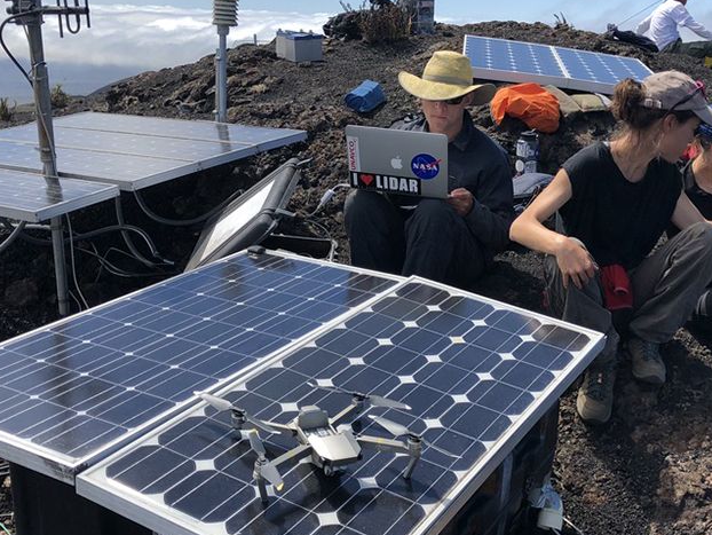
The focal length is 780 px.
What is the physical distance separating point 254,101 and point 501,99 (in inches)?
133

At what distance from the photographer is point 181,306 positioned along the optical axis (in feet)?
10.8

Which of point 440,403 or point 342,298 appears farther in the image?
point 342,298

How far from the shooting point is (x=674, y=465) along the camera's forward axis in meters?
3.52

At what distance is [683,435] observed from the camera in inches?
144

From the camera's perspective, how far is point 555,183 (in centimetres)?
373

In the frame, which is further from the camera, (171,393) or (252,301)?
(252,301)

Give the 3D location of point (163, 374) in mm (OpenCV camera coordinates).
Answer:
(-660, 365, 2711)

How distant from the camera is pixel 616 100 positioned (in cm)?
366

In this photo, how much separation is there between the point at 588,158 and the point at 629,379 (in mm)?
1161

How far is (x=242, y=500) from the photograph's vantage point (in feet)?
6.51

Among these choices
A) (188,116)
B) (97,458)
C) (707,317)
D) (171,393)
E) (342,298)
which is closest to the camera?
(97,458)

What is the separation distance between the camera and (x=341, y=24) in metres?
11.2

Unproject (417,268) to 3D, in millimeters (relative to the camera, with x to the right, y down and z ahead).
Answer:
(321, 5, 4035)

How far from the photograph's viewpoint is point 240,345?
9.56 ft

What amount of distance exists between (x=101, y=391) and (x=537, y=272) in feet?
10.4

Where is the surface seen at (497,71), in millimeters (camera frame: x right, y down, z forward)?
(1299, -1796, 7067)

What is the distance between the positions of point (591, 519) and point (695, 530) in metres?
0.43

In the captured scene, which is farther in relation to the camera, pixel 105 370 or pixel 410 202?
pixel 410 202

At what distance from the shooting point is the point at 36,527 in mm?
2935

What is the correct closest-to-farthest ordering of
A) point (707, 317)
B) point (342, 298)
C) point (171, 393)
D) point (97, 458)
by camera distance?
1. point (97, 458)
2. point (171, 393)
3. point (342, 298)
4. point (707, 317)

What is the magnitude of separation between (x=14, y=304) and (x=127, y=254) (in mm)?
860

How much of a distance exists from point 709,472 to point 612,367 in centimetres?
63
